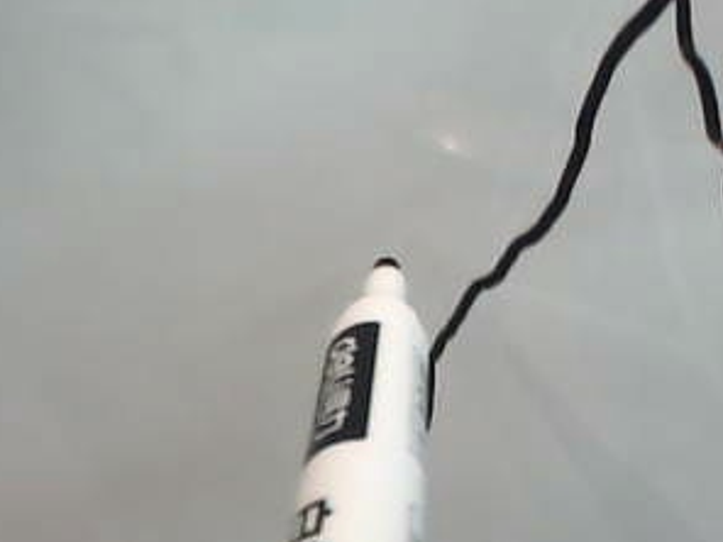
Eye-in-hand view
Find the distance between point (435,172) and the camera. No need to be exact. Answer: 200 millimeters
Tell me the distance between point (418,264) and point (435,172). No need to be exact. Answer: 20 millimeters
Say whether point (467,167) is located less than 300 millimeters from the camera that shot this. True or false? Answer: true
what's the real distance point (492,181) to point (467,167)
No need to be exact. Answer: 5 millimeters
what depth is point (492,181) at
No need to be exact. Answer: 193 millimeters
Are the camera and point (418,264) separated by more than 430 millimeters? True or false? Answer: false
